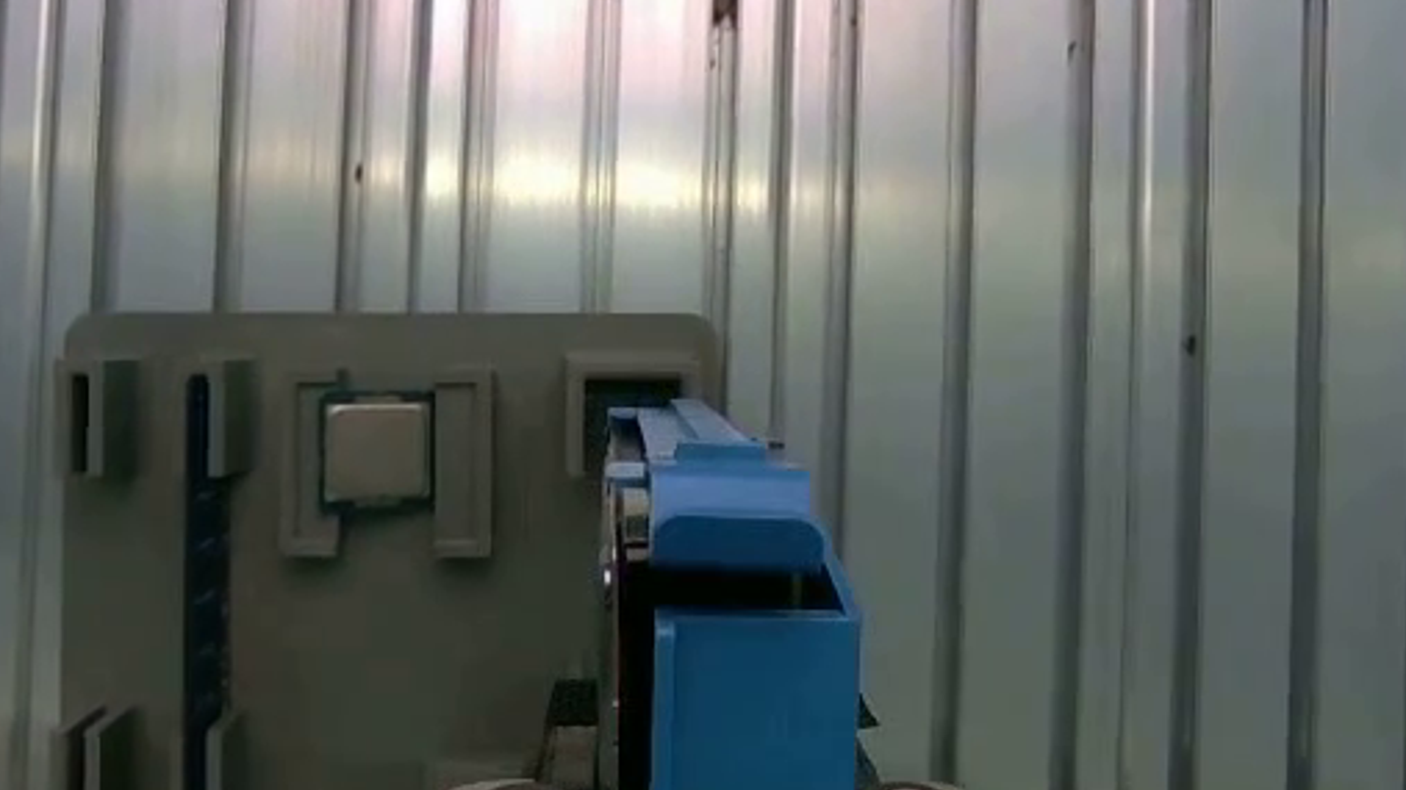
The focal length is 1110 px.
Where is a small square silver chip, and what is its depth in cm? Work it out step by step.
Position in the image: (378, 450)
Endpoints: (377, 397), (377, 505)
Apparent size = 505 - 397 = 108 px
Real size ≈ 3.3 cm
Depth = focal length · real size / apparent size = 1110 · 3.3 / 108 = 33.9 cm
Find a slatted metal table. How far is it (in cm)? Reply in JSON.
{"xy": [1077, 325], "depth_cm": 36.8}
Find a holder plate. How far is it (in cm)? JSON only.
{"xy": [414, 658], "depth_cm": 34.7}
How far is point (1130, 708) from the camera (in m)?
0.36
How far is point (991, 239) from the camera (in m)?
0.36
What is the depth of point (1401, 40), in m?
0.37
